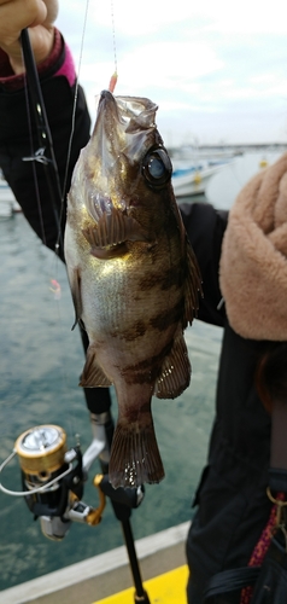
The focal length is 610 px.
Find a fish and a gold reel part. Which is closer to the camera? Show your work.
Fish: pixel (130, 276), depth ≈ 33.2 cm
Gold reel part: pixel (41, 449), depth ≈ 50.3 cm
Comparison: 33.2 < 50.3
Closer to the camera: fish
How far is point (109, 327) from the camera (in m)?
0.34
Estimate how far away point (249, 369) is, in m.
0.48
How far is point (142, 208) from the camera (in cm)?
33.5
